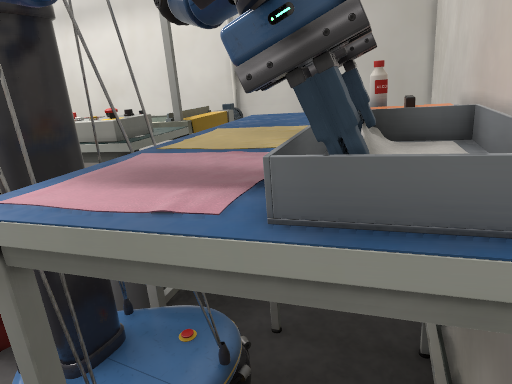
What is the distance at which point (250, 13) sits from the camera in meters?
0.245

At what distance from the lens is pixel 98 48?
2036 mm

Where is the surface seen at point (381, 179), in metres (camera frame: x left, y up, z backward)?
(-0.078, 0.008, -0.221)

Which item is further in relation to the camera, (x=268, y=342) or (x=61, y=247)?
(x=268, y=342)

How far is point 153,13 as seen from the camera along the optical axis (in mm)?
1863

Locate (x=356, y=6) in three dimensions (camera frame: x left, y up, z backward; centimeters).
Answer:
(-6.3, 11.6, -22.4)

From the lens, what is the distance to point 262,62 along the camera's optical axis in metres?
0.253

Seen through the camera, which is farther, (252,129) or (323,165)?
(252,129)

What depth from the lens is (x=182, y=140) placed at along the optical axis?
2.327ft

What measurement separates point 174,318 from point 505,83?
3.117ft

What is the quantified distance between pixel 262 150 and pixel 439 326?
0.984m

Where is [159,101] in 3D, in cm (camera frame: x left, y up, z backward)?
(54.4, 51.0, -200.9)

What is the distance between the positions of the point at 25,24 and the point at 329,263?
754 millimetres

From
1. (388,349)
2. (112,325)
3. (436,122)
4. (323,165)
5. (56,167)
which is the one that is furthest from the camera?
(388,349)

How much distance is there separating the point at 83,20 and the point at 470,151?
2218 mm

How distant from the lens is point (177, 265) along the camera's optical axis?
10.42 inches

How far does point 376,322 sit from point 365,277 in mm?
1272

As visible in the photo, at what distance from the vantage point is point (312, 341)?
1276mm

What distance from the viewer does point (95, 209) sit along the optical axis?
0.319 metres

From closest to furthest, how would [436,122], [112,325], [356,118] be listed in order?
1. [356,118]
2. [436,122]
3. [112,325]

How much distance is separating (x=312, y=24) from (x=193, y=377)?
80.5 cm

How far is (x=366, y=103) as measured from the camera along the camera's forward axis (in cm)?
43.4

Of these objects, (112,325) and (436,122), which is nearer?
(436,122)
